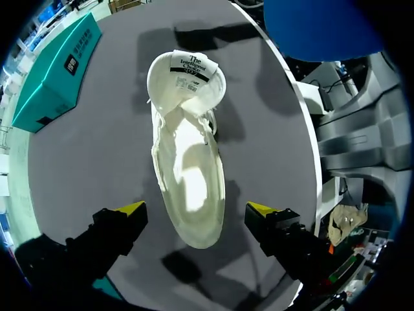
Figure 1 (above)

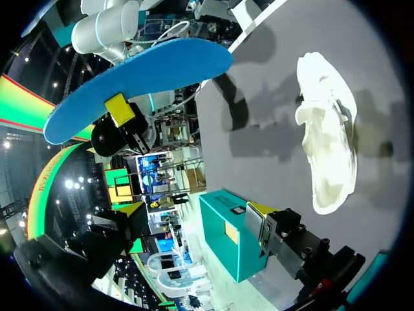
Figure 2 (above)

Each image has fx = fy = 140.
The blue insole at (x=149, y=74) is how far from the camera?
11.4 cm
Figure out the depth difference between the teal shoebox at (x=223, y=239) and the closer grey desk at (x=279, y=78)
38.4 cm
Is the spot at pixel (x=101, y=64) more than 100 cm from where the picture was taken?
yes
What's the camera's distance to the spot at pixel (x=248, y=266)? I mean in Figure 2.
34.9 cm
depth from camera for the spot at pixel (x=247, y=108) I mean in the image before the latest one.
27.4 cm
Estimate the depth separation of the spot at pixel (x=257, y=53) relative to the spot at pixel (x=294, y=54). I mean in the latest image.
11.1 cm
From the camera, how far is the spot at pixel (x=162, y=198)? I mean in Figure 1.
23.4 cm
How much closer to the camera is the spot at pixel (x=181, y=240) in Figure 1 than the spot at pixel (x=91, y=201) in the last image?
360.4 cm
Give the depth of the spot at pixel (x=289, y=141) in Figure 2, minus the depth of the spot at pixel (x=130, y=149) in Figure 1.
6.6 cm
